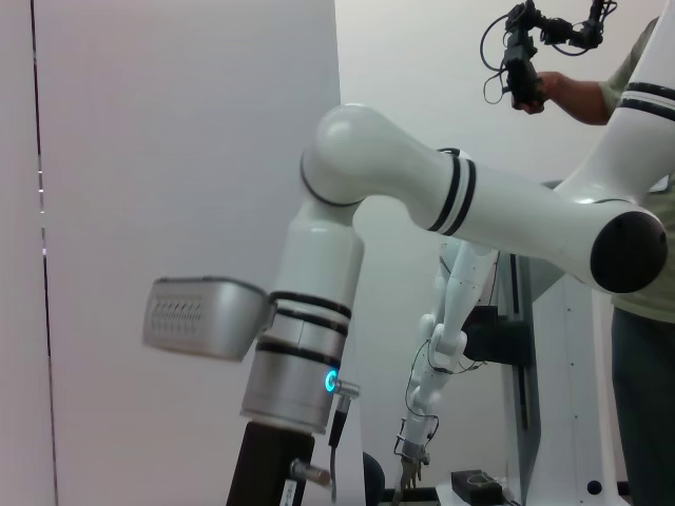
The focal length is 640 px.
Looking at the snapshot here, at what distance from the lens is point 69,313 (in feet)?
2.77

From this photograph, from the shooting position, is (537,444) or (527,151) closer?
(537,444)

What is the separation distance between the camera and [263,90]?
2.773 ft

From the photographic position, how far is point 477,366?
228.6cm

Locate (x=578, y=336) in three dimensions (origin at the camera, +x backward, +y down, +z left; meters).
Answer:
(-1.964, 0.246, -0.753)

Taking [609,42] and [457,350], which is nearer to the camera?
[457,350]

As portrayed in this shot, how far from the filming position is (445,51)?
2.63 metres

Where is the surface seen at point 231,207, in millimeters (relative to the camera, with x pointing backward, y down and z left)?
(-841, -64, 129)

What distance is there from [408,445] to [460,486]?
0.28 m

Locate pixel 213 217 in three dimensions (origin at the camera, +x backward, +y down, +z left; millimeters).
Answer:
(-841, -50, 153)

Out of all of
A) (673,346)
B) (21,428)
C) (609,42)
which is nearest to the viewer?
(21,428)

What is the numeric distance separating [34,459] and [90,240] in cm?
28.1

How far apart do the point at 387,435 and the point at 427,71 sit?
150.4 centimetres

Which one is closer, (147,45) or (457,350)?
(147,45)

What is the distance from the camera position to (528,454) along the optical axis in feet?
6.59

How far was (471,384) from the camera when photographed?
8.707 feet

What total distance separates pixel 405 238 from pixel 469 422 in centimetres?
80.0

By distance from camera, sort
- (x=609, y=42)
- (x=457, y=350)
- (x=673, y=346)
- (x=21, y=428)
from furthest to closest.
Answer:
1. (x=609, y=42)
2. (x=457, y=350)
3. (x=673, y=346)
4. (x=21, y=428)

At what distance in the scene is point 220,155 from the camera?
84.4cm

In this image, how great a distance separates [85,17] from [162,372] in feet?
1.57

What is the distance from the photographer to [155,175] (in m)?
0.85

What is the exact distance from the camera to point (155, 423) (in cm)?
83.5

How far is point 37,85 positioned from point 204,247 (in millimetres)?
308
